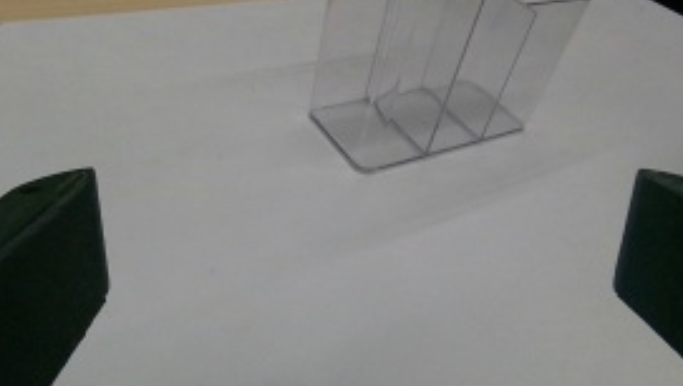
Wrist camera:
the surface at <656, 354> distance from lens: 9.0 in
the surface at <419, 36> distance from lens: 9.2 in
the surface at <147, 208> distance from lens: 9.2 in
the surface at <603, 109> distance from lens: 14.9 in
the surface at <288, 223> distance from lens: 9.6 in
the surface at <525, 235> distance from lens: 10.5 in
